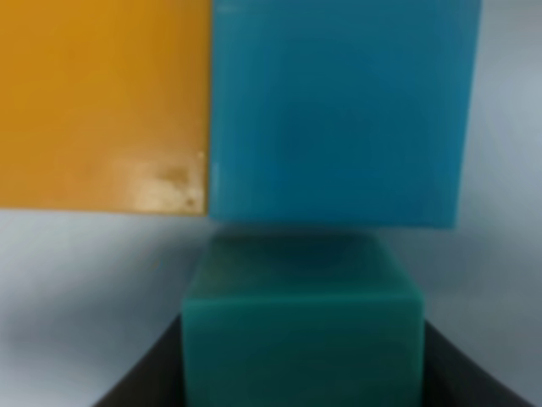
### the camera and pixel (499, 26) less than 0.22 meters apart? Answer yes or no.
yes

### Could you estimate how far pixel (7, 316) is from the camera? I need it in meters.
approx. 0.122 meters

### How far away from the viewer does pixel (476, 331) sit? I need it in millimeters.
approx. 102 millimeters

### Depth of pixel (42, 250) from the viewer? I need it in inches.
approx. 4.8 inches

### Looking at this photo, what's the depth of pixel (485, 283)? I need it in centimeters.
approx. 12.7 centimeters

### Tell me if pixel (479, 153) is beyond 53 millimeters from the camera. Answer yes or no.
yes

